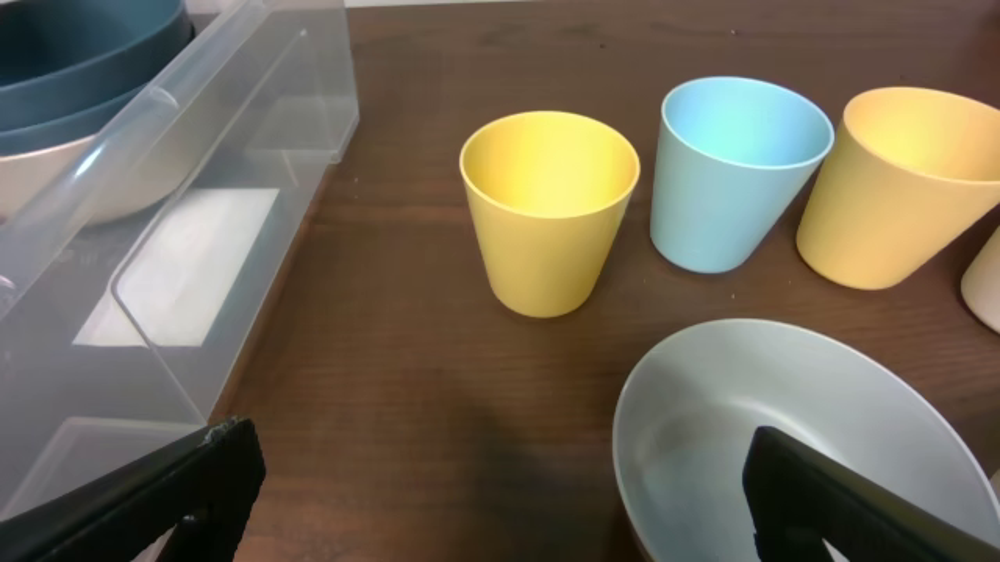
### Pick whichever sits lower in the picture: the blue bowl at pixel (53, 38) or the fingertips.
In the picture, the fingertips appear lower than the blue bowl at pixel (53, 38).

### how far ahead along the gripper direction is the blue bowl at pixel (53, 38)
Roughly 28.1 cm.

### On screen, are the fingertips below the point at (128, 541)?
No.

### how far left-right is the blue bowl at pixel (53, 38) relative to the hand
Best guess: 28.3 cm to the left.

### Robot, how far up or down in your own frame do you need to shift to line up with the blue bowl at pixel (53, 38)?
Estimate: 7.8 cm up.

